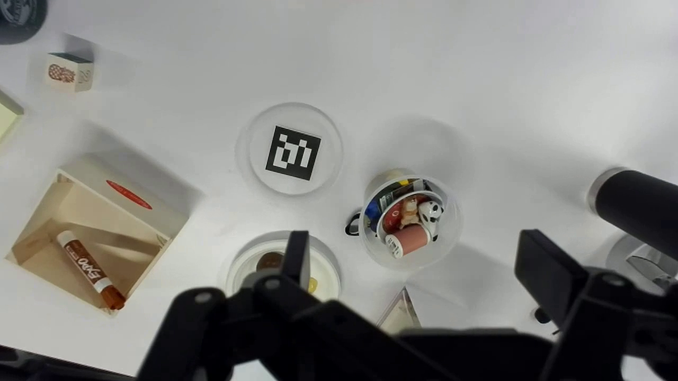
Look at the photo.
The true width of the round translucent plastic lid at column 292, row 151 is 12.5 cm.
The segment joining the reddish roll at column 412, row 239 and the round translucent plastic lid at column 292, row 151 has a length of 17.6 cm.
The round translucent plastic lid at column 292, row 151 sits 46.8 cm from the camera.
